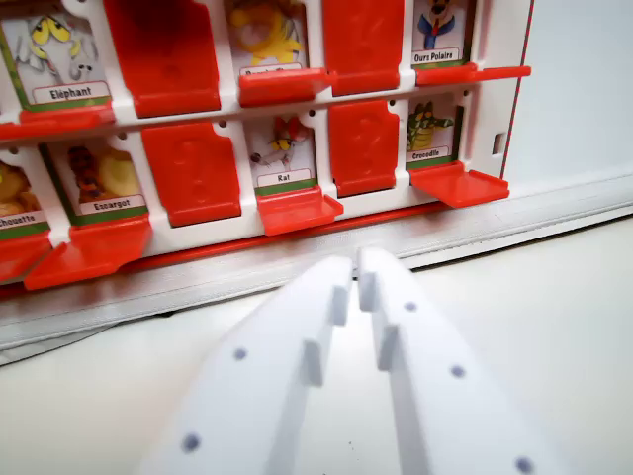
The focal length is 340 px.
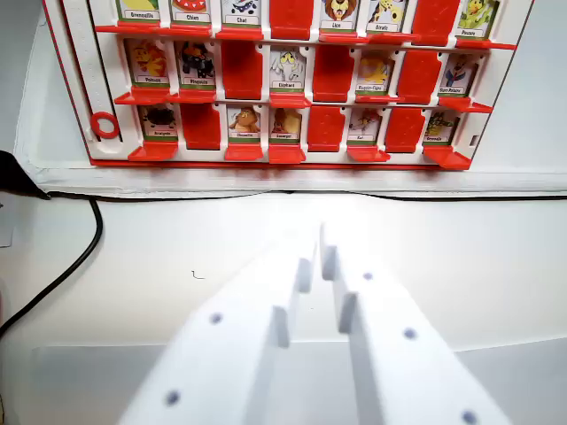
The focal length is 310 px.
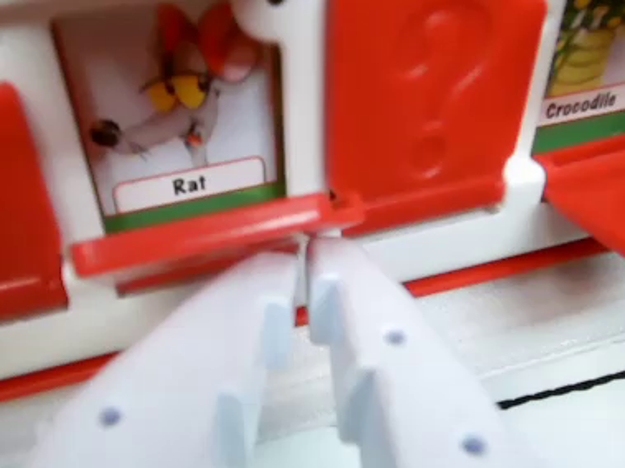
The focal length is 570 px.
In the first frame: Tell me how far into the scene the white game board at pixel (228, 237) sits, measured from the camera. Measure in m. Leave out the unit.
0.14
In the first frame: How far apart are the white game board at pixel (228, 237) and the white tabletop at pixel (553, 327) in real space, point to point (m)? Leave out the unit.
0.15
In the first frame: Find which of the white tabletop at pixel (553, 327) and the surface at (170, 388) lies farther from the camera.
white tabletop at pixel (553, 327)
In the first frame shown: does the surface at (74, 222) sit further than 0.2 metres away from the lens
No
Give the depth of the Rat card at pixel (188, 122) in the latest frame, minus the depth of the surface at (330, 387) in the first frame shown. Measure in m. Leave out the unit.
-0.07
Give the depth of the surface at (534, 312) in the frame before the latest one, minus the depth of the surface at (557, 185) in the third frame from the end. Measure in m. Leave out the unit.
0.07
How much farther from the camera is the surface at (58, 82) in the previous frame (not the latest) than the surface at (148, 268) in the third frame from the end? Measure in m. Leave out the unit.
0.14
